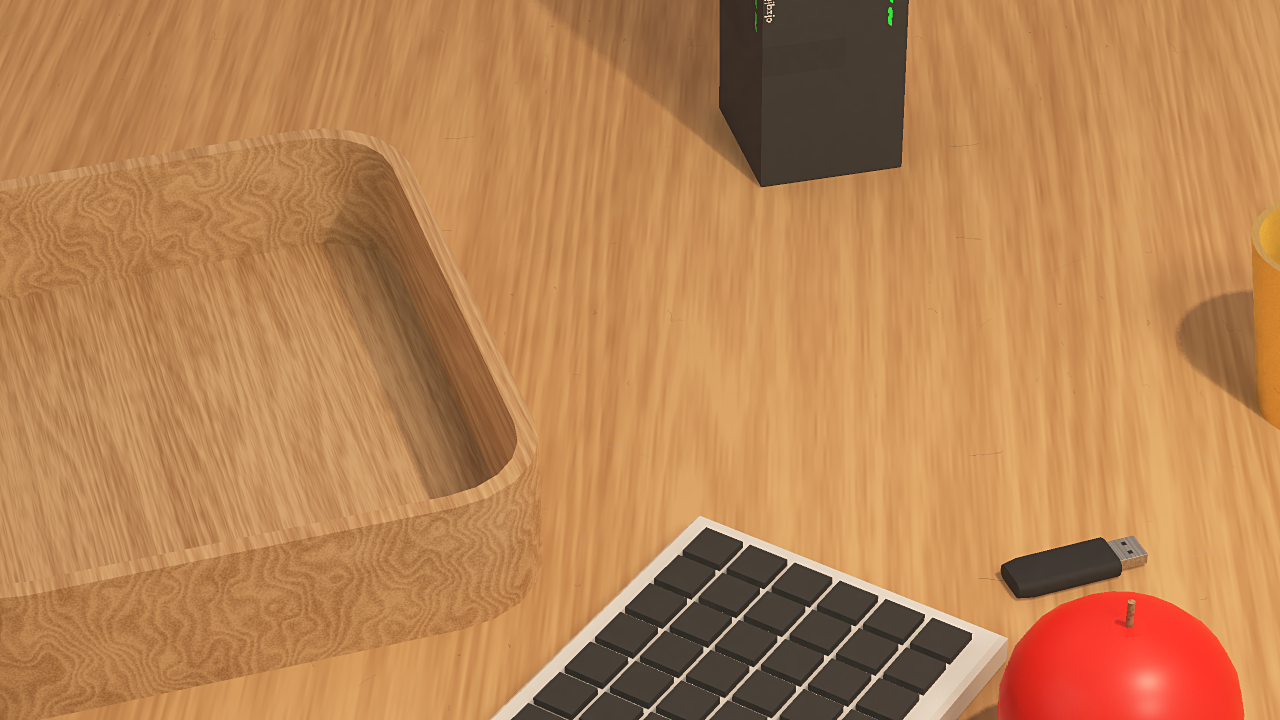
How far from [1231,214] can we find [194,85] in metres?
0.48

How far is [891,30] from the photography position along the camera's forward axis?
51.41 inches

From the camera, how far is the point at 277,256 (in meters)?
1.29

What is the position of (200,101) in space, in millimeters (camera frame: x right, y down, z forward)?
(-204, -120, 1404)

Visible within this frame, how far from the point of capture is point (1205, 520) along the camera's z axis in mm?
1143

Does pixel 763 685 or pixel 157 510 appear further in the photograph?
pixel 157 510

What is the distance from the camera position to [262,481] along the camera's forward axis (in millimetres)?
1165

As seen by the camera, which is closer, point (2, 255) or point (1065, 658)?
point (1065, 658)

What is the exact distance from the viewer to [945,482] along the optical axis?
1164mm

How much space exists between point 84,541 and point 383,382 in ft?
0.48

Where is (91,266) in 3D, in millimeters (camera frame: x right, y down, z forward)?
(-230, -39, 1271)

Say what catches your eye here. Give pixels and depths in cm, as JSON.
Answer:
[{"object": "USB stick", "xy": [1071, 566], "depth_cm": 110.9}]

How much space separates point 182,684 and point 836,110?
0.42m

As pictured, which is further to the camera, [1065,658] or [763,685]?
[763,685]

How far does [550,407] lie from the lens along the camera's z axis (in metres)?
1.21

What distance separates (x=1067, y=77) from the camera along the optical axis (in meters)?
1.41

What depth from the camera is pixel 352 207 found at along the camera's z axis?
1286 mm

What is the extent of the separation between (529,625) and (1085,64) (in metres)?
0.47
